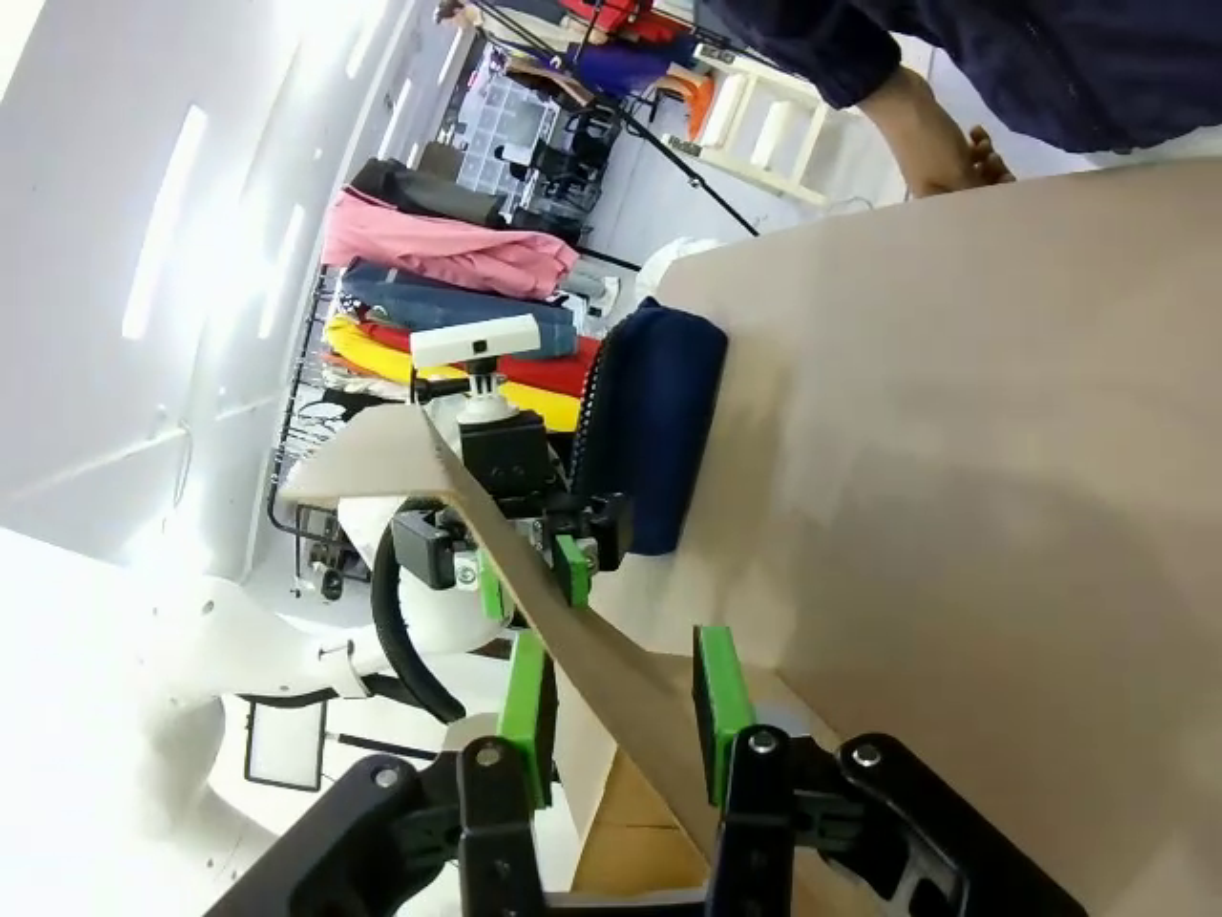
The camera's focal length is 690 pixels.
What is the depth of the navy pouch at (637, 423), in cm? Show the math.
True span ≈ 10.8 cm
Edge pixels: (580, 409), (706, 442)
Span in the image = sqrt((706 - 580)^2 + (442 - 409)^2) = 130 px
Depth = focal length * true span / span in the image = 690 * 10.8 / 130 = 57.3 cm
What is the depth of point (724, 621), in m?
0.470
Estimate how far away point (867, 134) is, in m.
1.989
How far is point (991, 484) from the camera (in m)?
0.265
